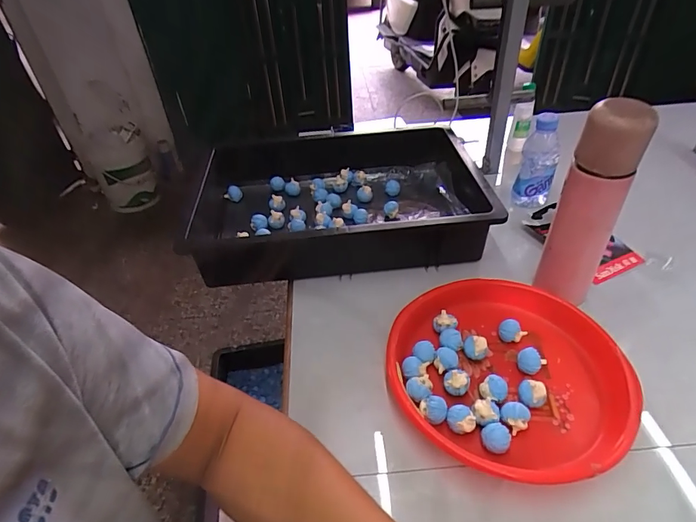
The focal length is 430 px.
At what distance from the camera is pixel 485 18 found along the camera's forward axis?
6.671 ft

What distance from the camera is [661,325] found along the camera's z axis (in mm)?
541

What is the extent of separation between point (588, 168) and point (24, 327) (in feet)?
1.638

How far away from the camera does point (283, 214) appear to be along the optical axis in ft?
2.337

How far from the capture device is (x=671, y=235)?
2.209ft

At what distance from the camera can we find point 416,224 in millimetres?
561

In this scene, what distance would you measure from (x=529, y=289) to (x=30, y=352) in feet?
1.697

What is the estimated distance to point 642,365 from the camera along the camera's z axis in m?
0.488

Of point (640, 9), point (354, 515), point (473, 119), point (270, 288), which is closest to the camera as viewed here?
point (354, 515)

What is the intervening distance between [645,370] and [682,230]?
0.331m

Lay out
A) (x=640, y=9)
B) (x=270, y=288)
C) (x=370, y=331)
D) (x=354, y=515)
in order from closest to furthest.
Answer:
(x=354, y=515) < (x=370, y=331) < (x=270, y=288) < (x=640, y=9)

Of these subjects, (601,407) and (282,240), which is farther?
(282,240)

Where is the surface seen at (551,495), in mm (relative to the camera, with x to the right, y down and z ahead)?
(187, 215, 391)

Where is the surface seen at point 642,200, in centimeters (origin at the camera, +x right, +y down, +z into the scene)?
(51.1, -10.4, 73.9)

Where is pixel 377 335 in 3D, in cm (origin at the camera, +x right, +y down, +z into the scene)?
(3.8, 9.5, 54.3)

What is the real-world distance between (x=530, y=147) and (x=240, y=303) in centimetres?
119.1

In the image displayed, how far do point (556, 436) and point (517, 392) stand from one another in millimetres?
54

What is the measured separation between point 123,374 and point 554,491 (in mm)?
385

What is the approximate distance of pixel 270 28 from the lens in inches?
64.74

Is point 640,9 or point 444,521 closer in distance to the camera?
point 444,521

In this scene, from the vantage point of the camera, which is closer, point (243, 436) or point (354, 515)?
point (354, 515)

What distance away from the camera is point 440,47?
8.054ft

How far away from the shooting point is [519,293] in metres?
0.555
